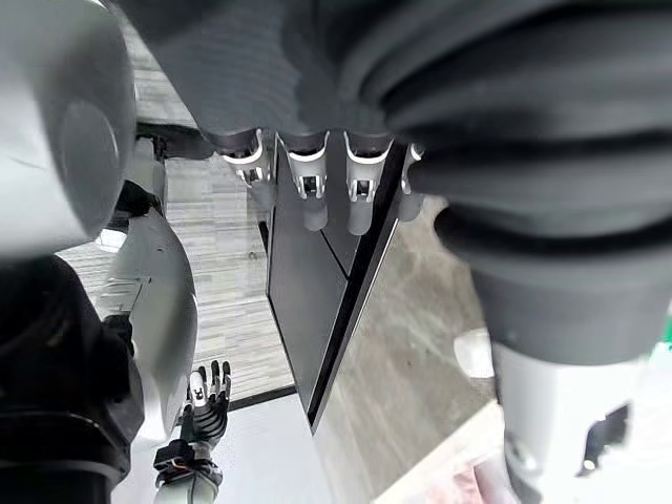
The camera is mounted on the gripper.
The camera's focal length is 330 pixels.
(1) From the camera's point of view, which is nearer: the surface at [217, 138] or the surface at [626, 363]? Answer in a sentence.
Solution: That's the surface at [626, 363].
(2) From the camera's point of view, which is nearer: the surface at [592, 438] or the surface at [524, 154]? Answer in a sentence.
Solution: That's the surface at [524, 154].
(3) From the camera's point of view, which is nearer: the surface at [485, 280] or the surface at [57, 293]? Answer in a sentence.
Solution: That's the surface at [485, 280].
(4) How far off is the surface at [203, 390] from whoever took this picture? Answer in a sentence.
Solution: Its depth is about 0.489 metres.
